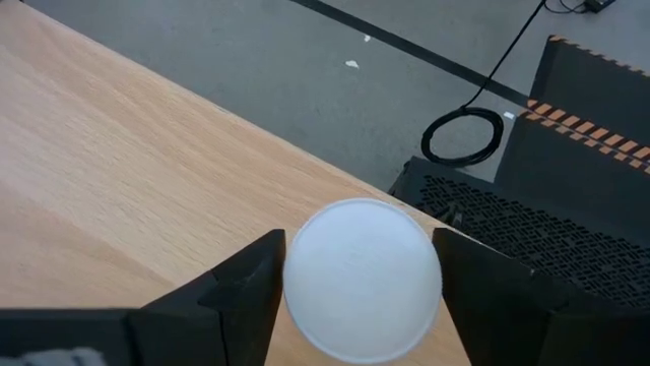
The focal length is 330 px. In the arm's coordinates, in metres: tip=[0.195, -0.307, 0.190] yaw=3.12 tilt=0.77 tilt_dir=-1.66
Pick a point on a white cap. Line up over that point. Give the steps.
White cap: pixel (364, 279)
Going straight down, the gripper lands at: (358, 240)
Error right in the image ≈ -0.002 m
Error up in the image ≈ -0.015 m
Image right, in the arm's axes = (cos(yaw), sin(yaw)) = (cos(3.12), sin(3.12)) = (-1.000, 0.022)
Image up, in the arm's axes = (-sin(yaw), cos(yaw)) = (-0.022, -1.000)
Move = error right × image right + error up × image up = -0.002 × (-1.000, 0.022) + (-0.015) × (-0.022, -1.000) = (0.002, 0.015) m
Target = tip + move = (0.195, -0.307) + (0.002, 0.015) = (0.197, -0.292) m
Length of the move = √(0.002² + 0.015²) = 0.015 m
Lined up before the move (within 0.02 m)? 0.015 < 0.02, so yes
